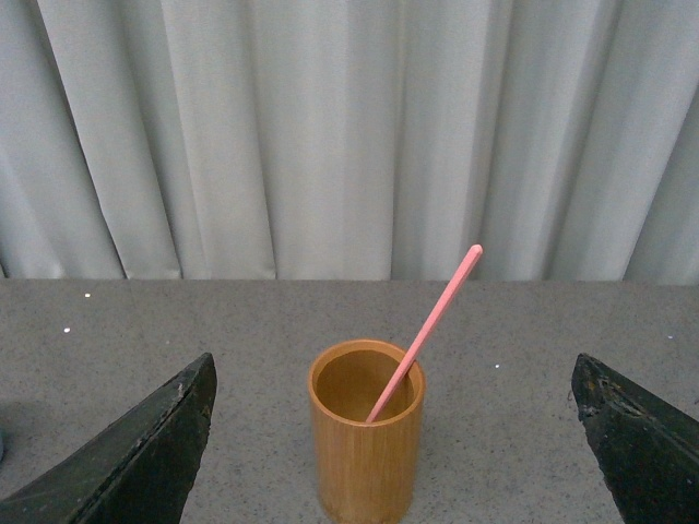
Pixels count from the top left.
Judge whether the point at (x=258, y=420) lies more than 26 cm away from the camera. Yep
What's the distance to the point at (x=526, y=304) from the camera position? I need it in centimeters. Approximately 58.4 cm.
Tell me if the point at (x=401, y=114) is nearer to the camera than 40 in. Yep
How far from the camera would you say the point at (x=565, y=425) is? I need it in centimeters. The camera is 41.6 cm from the point at (x=565, y=425).
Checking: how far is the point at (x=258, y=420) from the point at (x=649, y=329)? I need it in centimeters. My estimate is 48.4 cm.
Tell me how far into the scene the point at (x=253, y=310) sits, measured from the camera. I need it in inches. Close to 22.5 in.
